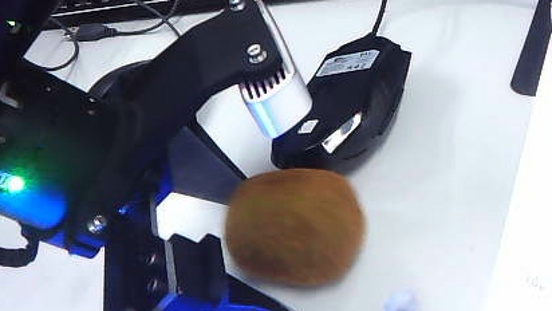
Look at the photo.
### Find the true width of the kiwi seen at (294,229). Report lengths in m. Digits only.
0.068

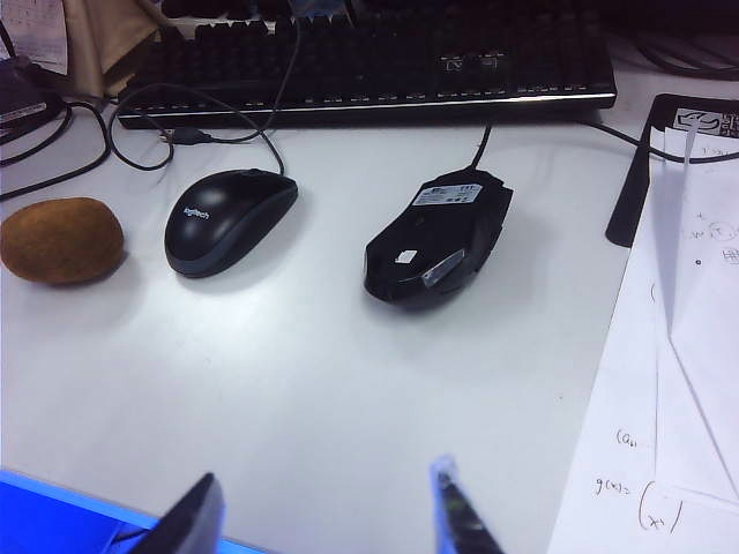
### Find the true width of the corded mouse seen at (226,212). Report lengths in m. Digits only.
0.058

